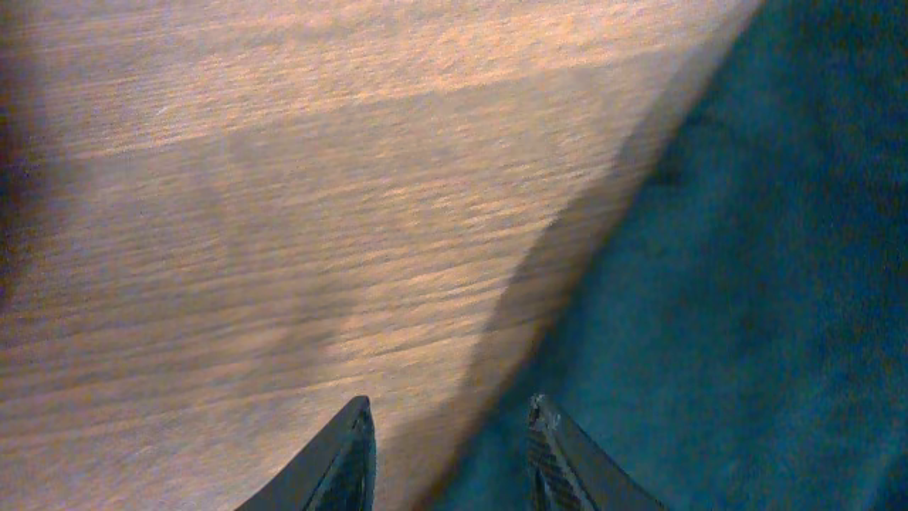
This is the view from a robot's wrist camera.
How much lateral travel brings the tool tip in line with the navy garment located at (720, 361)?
right 9.6cm
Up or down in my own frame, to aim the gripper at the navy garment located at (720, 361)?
down
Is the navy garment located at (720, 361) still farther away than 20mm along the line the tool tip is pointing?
yes
